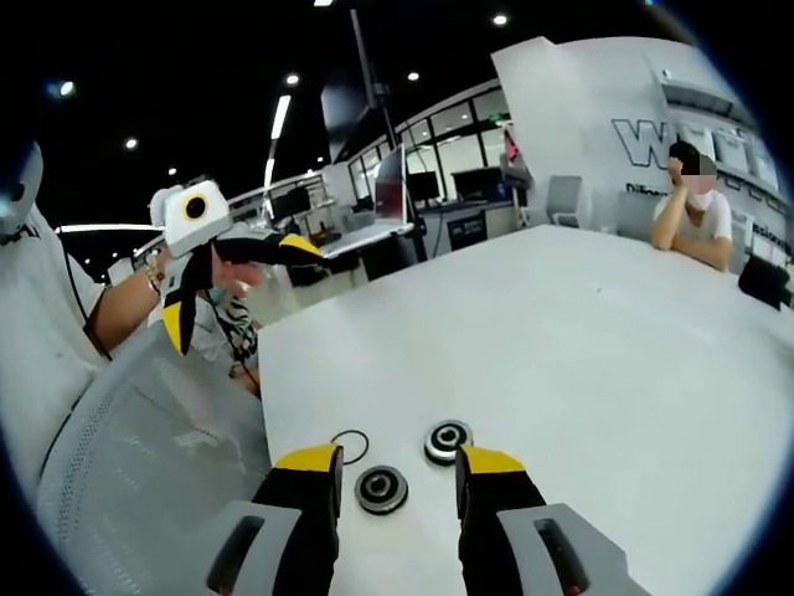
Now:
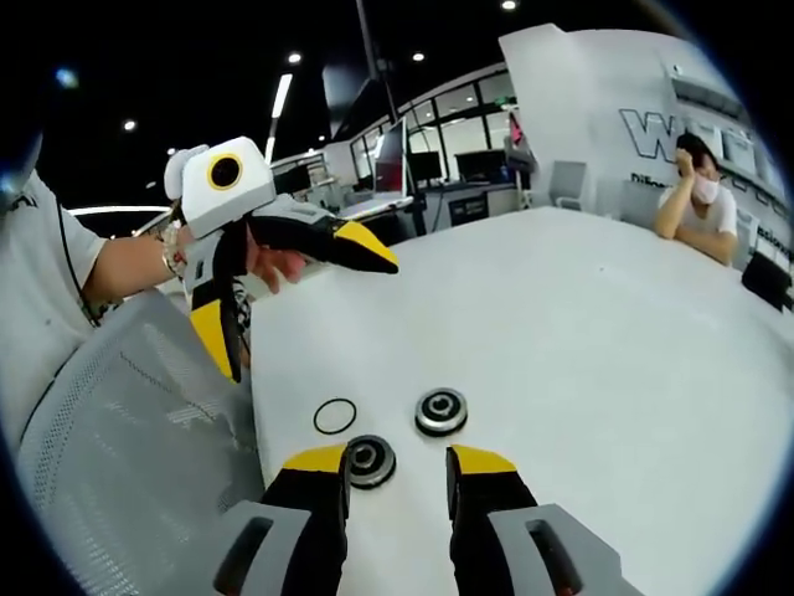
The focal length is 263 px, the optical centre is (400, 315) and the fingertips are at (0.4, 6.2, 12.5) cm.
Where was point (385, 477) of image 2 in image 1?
[398, 504]
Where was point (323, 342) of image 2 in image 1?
[331, 371]
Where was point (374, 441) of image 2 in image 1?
[387, 471]
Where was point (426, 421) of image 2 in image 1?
[435, 451]
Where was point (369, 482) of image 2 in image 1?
[383, 509]
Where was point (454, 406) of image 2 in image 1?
[461, 437]
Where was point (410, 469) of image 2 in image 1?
[421, 497]
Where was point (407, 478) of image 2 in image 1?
[418, 506]
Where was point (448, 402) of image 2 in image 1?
[455, 434]
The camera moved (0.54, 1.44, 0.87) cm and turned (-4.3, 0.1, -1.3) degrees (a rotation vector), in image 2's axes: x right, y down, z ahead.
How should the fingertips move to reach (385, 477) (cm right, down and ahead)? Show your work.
Match in image 1: (398, 504)
Lens distortion: too large to triangulate
Depth ≈ 15.9 cm
Right of the camera ≈ -1.0 cm
Down from the camera ≈ 11.3 cm
From the fingertips = (right, down, depth) − fingertips = (-1.0, 11.3, 15.9) − (0.4, 6.2, 12.5) = (-1.4, 5.1, 3.4) cm
Between the fingers? no
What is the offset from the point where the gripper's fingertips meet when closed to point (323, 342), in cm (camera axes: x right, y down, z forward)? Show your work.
Match in image 1: (331, 371)
Lens distortion: small
Without the rotation = (331, 371) rotated by (4.3, -0.1, 1.3) degrees = (330, 349)
Parallax in x = 330 − 323 = 7 px, too small to triangulate
Depth ≈ 34.0 cm
Right of the camera ≈ -10.3 cm
Down from the camera ≈ 3.6 cm
From the fingertips = (right, down, depth) − fingertips = (-10.3, 3.6, 34.0) − (0.4, 6.2, 12.5) = (-10.7, -2.6, 21.5) cm
Between the fingers? no
